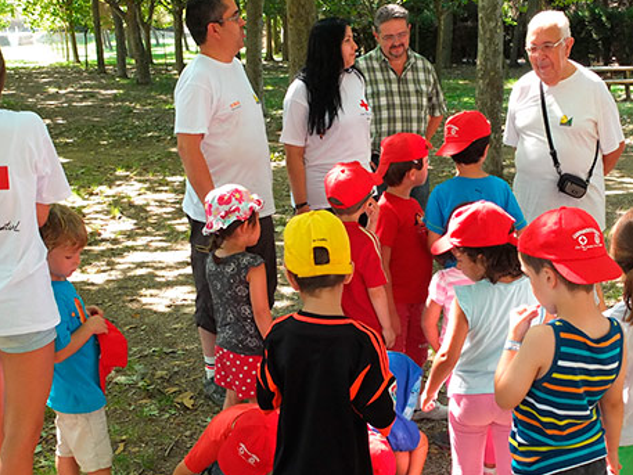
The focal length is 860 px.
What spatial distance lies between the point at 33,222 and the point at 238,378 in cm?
119

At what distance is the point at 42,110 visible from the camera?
23291 mm

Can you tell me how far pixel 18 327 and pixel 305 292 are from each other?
3.64ft

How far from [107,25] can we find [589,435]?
201 feet

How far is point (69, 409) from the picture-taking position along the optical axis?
3533mm

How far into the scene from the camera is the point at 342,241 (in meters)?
2.61

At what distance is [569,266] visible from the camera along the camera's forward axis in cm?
246

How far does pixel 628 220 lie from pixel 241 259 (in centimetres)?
165

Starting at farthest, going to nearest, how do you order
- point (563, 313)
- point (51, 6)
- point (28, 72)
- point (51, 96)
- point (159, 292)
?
point (51, 6), point (28, 72), point (51, 96), point (159, 292), point (563, 313)

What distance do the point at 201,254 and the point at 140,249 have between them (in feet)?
13.1

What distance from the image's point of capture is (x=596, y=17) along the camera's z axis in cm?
3352

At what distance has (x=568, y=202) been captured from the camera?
446cm

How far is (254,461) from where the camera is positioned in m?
3.42

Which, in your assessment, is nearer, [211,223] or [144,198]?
[211,223]

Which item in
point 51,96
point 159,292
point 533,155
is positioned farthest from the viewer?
point 51,96

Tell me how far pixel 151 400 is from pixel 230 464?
1.72 metres

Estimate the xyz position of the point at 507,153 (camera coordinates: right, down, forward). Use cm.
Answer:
(307, -135, 1375)

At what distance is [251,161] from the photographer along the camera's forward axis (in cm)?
455

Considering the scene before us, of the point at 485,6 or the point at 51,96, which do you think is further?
the point at 51,96

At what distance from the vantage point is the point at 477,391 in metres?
3.13

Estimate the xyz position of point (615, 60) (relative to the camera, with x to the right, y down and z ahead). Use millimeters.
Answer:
(11694, -6926, 33367)

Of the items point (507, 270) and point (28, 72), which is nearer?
point (507, 270)

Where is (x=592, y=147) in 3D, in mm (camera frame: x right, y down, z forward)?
(1439, -470, 4445)
